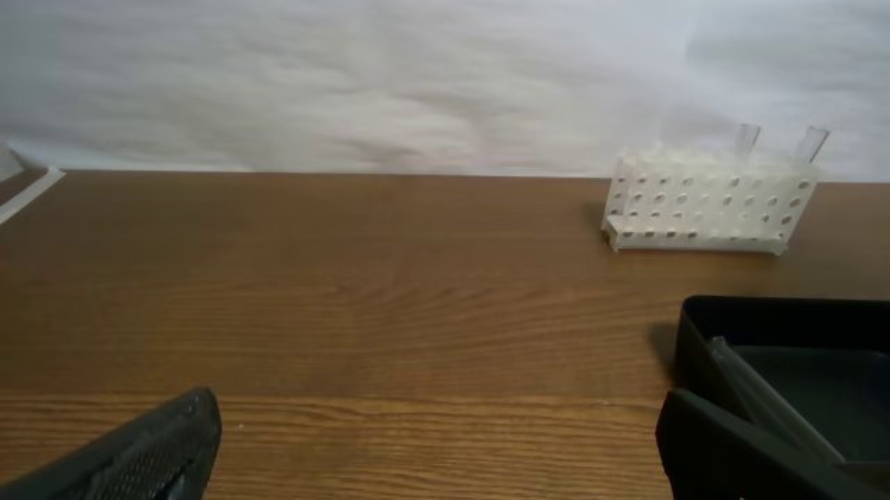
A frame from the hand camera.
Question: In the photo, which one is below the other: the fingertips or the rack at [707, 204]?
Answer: the fingertips

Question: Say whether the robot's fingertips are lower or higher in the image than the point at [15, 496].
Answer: higher

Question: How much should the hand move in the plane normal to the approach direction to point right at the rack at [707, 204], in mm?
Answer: right by 246 millimeters; down by 83 millimeters

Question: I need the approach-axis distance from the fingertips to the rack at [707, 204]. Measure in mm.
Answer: 363 millimeters

